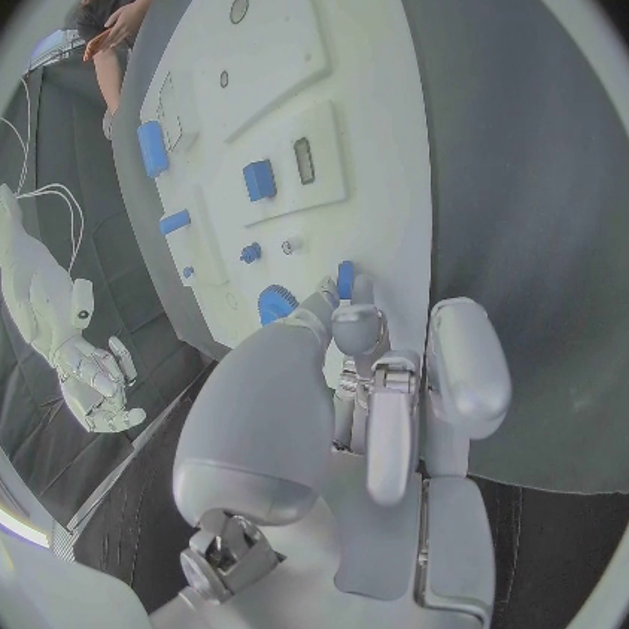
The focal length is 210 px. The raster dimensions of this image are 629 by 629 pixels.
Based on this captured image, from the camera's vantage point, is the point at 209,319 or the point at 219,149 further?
the point at 209,319

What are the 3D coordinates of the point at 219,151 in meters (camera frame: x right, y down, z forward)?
(-0.091, -0.129, 0.163)

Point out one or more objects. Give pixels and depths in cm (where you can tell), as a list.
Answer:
- blue gear-like disc (275, 303): 20.0 cm
- peg (348, 282)

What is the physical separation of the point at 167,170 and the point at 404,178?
1.052 ft

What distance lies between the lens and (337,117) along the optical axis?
10.3 cm

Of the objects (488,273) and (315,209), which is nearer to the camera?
(488,273)

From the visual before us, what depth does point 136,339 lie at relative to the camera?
0.853 metres

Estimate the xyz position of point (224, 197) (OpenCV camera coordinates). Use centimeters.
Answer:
(-9.3, -9.8, 18.7)

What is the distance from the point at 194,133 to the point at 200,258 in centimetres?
13.1

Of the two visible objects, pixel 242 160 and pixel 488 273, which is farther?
pixel 242 160

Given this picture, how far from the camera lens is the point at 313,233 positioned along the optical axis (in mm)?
154

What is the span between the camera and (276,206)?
0.153 metres

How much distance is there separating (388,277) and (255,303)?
0.164 m

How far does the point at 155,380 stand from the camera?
0.985 meters

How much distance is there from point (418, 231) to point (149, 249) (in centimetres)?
60.3

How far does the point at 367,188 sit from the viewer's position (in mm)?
117

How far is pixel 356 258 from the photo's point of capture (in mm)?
144

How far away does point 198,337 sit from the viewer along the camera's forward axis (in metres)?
0.465
